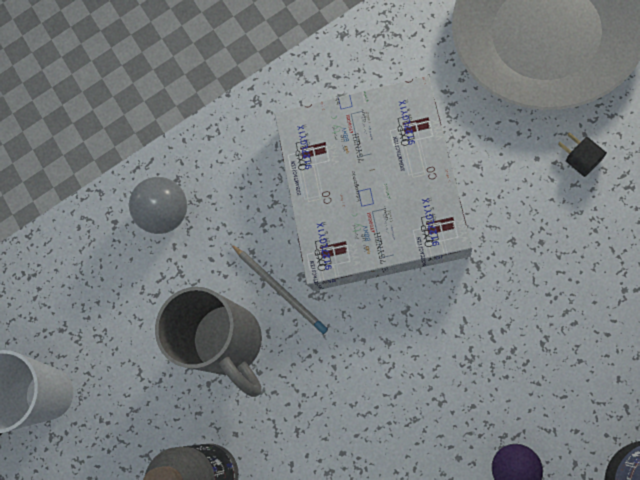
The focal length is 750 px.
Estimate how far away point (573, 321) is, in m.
0.678
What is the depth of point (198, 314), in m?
0.711
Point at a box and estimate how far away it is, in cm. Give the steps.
Position in the image: (371, 184)
Edges: (347, 95), (391, 273)
Span in the image = sqrt((391 - 347)^2 + (273 - 95)^2) = 183 px
Actual span ≈ 17.9 cm
Depth = focal length * actual span / span in the image = 750 * 17.9 / 183 = 73.4 cm
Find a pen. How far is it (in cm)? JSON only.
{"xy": [281, 290], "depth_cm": 72.0}
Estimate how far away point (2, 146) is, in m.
1.667
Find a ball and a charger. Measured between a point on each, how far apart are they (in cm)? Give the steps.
Ball: at (158, 205), depth ≈ 71.0 cm
Charger: at (584, 155), depth ≈ 68.7 cm
Offset in the image plane ≈ 40.0 cm
Depth offset = 71.0 - 68.7 = 2.3 cm
Total distance = sqrt(offset in the image plane^2 + depth offset^2) = sqrt(40.0^2 + 2.3^2) = 40.1 cm
